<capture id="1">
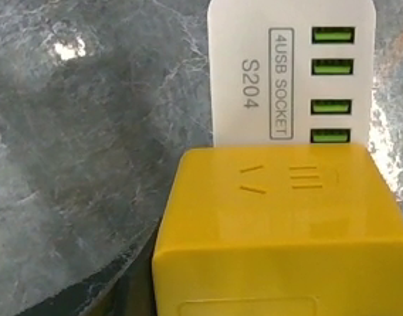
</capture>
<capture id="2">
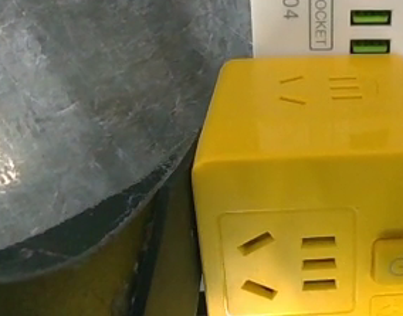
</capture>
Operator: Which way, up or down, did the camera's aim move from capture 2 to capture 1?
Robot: up
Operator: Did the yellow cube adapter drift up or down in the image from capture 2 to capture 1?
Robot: down
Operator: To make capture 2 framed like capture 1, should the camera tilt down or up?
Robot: up
